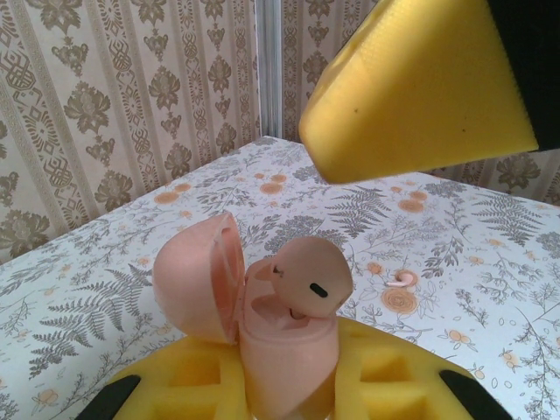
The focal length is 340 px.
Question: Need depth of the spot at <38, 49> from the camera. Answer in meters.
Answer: 0.420 metres

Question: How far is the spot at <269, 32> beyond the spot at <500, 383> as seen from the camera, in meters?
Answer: 0.443 metres

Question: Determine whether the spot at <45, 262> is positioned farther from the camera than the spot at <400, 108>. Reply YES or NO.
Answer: YES

